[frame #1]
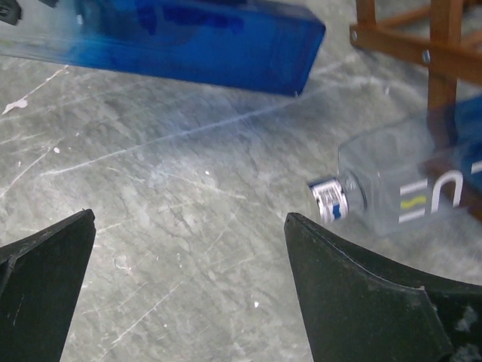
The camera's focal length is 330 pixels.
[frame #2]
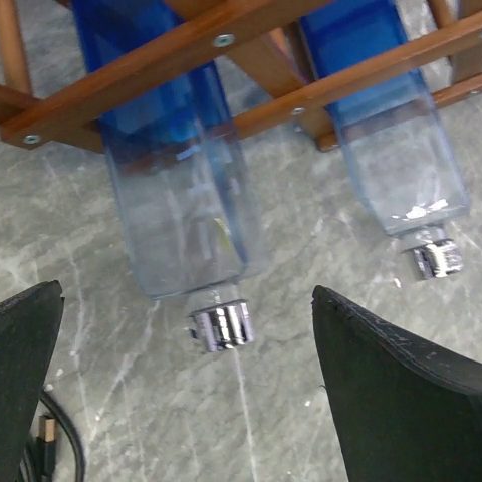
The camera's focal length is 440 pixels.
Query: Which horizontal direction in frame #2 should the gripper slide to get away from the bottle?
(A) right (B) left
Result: B
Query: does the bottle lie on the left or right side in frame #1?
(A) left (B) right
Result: B
